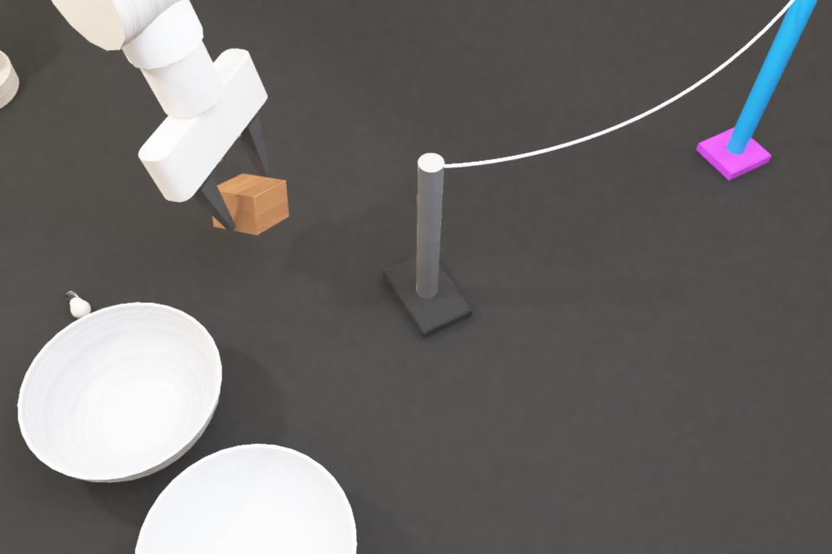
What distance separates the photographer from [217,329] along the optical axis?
845 mm

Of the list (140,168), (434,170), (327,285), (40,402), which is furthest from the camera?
(140,168)

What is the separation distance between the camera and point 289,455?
702mm

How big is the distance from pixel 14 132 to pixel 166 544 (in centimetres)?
61.1

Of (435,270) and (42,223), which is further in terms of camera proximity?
(42,223)

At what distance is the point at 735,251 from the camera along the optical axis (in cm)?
91.2

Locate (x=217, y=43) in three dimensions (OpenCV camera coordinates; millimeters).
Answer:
(-281, -330, 1122)

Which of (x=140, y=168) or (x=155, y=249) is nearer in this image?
(x=155, y=249)

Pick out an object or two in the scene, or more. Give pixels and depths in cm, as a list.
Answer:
- bowl [120,392]: 79.5 cm
- bulb [78,305]: 83.8 cm

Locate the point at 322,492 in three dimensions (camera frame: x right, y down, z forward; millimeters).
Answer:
(-82, 191, 702)

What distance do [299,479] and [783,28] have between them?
67.6 cm

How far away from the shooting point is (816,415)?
31.14 inches

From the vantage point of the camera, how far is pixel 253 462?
0.71m

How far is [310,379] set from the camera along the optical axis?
810 mm

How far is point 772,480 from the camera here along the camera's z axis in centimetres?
75.1

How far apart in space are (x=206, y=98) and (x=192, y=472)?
0.33 metres

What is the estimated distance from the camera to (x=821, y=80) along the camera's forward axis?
3.567 feet

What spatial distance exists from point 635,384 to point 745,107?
1.213ft
